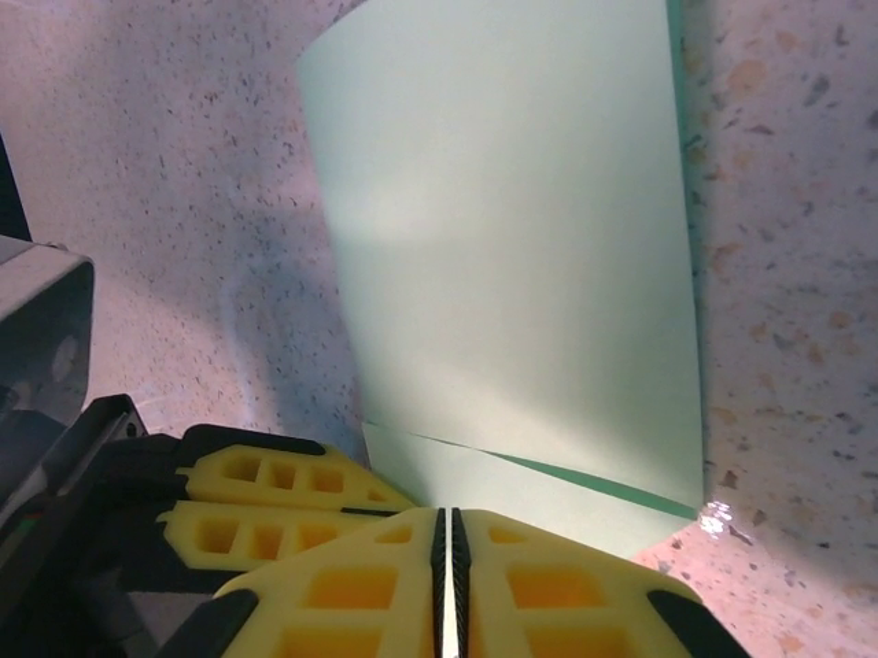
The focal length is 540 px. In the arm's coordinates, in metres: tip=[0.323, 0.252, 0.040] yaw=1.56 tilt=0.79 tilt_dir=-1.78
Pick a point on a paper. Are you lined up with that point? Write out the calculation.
Paper: pixel (495, 144)
Where the gripper would land if it went straight down: (556, 460)
Gap right in the image ≈ -0.017 m
Gap up in the image ≈ 0.065 m
Image right, in the arm's axes = (cos(yaw), sin(yaw)) = (cos(1.56), sin(1.56)) = (0.011, 1.000)
Image up, in the arm's axes = (-sin(yaw), cos(yaw)) = (-1.000, 0.011)
Move = gap right × image right + gap up × image up = -0.017 × (0.011, 1.000) + 0.065 × (-1.000, 0.011) = (-0.065, -0.016) m
Goal = tip + move = (0.323, 0.252) + (-0.065, -0.016) = (0.258, 0.236) m
Distance to move = √((-0.065)² + (-0.016)²) = 0.067 m
Lined up (within 0.02 m)? 0.067 ≥ 0.02, so no
